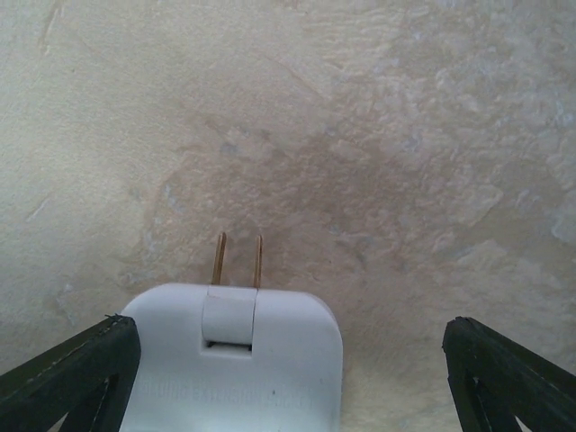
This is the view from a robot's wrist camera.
3D distance between the white plug at column 232, row 360 and the point at column 458, row 279: 7 centimeters.
farther from lens, the point at column 540, row 364 or the point at column 458, row 279: The point at column 458, row 279.
3D distance between the point at column 480, row 292 and the point at column 373, row 318: 3 centimeters.
the point at column 373, row 318 distance from viewpoint: 11 centimeters.
the white plug at column 232, row 360 depth: 10 centimeters.
distance from camera to the point at column 480, row 292: 11 centimeters.
Euclidean distance the point at column 423, row 278 to the point at column 100, row 297: 11 centimeters.
sensor-to-point at column 100, row 297 distance: 12 centimeters.
